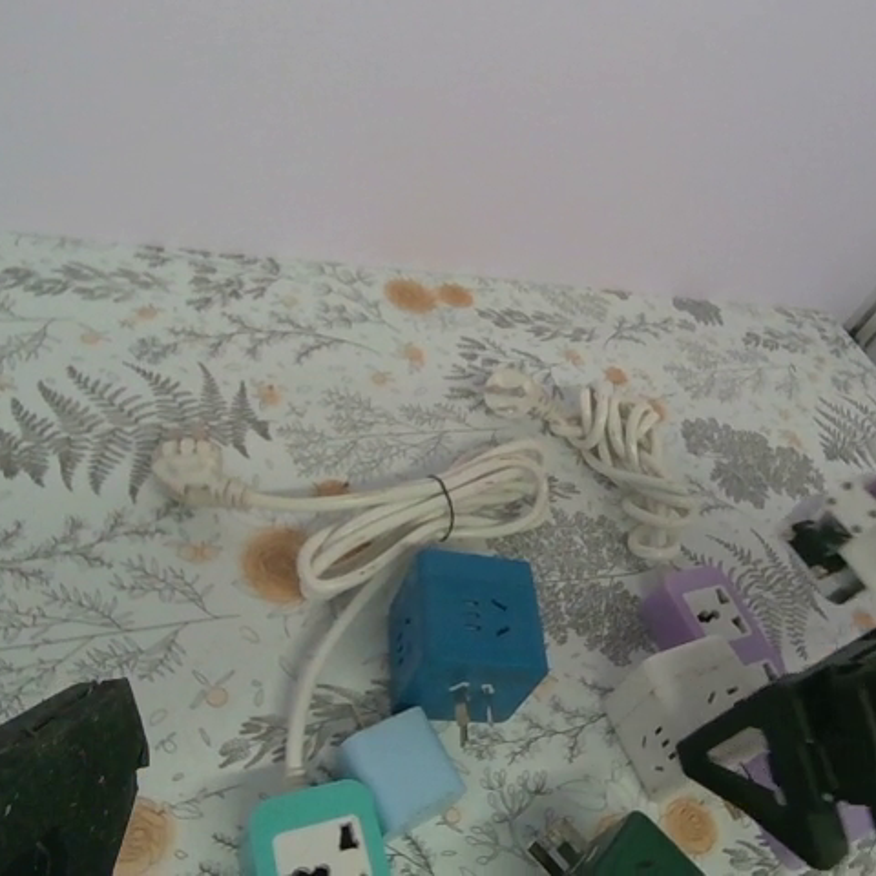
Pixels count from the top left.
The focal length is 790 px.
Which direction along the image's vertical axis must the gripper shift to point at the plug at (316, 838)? Down.
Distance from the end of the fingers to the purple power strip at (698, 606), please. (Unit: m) Approx. 0.380 metres.
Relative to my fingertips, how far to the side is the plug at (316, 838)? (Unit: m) 0.069 metres to the left.
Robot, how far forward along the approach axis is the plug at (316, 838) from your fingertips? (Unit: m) Approx. 0.134 metres.
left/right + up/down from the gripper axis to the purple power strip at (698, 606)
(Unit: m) 0.114 metres to the right, then 0.207 metres down.
